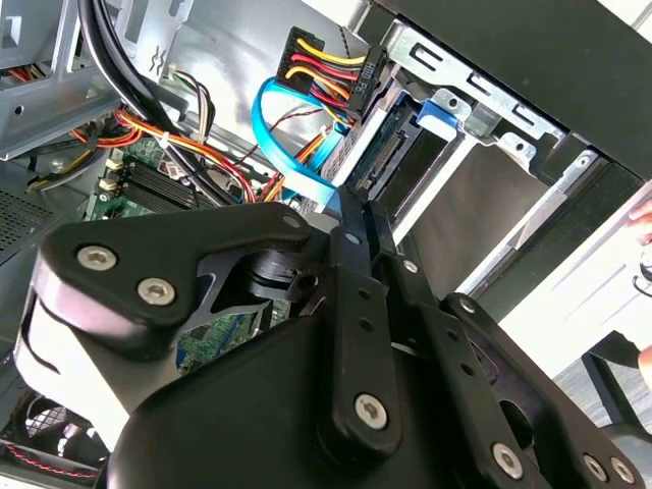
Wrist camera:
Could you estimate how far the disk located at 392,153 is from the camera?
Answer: 17.9 cm
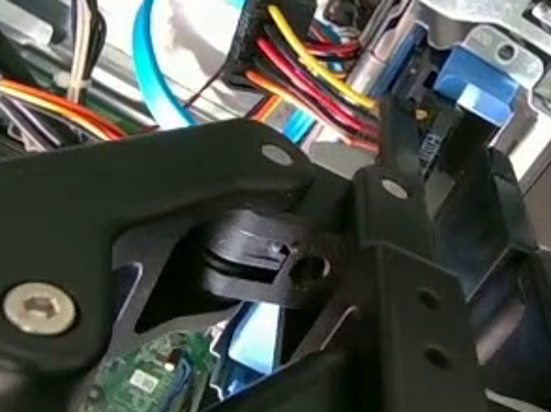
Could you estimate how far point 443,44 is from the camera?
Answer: 15.2 cm
